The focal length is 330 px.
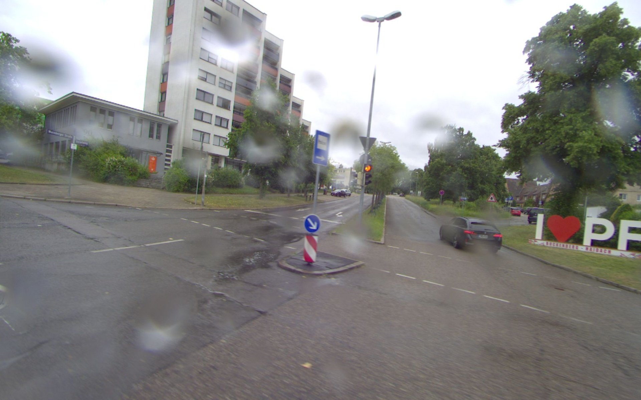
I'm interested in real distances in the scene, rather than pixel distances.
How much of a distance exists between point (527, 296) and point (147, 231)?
34.8ft

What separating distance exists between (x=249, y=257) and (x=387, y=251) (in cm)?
601

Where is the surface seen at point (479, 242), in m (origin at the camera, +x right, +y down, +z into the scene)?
(6.94, 1.44, 14.55)

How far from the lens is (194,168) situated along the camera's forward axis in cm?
2944

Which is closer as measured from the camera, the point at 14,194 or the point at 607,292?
the point at 607,292

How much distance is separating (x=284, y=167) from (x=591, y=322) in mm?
26669

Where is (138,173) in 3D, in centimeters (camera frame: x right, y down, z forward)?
(-1639, -309, 2941)

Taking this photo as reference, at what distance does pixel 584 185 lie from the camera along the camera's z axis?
2217 centimetres

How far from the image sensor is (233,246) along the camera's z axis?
9.58 meters

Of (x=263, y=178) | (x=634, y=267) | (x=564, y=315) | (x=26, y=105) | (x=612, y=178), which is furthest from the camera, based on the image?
(x=26, y=105)

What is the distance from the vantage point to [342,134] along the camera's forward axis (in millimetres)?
7543

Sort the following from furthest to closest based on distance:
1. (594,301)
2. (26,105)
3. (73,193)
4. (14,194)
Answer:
1. (26,105)
2. (73,193)
3. (14,194)
4. (594,301)

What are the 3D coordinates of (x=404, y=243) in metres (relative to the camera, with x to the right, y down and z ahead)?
(3.88, 1.57, 15.46)

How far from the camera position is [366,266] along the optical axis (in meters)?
9.08

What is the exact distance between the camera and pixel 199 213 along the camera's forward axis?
688 inches

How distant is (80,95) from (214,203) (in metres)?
25.1

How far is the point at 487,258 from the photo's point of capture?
45.1 feet

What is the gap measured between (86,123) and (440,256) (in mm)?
39759

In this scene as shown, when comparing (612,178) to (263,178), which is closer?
(612,178)

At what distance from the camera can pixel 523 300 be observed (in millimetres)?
7270

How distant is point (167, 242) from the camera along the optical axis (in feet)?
29.3

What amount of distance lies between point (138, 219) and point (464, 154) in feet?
180

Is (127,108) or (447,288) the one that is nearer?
(447,288)
